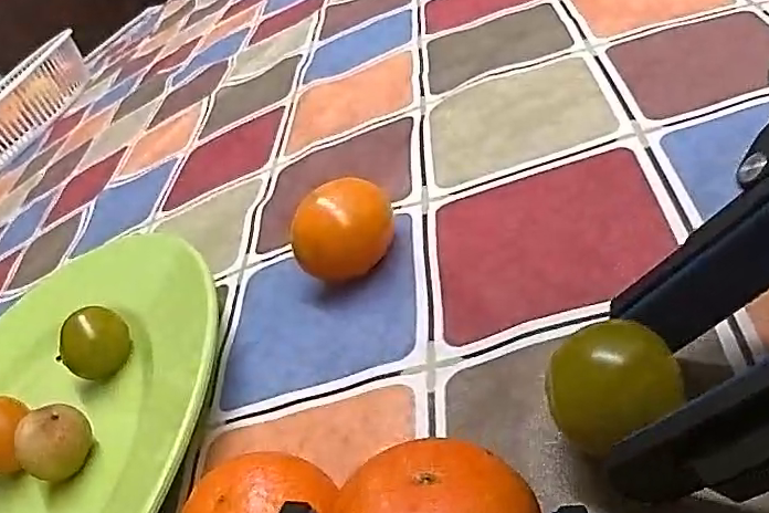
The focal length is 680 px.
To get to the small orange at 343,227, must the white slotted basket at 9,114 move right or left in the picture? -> right
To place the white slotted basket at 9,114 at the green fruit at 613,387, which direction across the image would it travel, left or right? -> right
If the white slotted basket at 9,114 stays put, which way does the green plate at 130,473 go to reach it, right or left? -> left
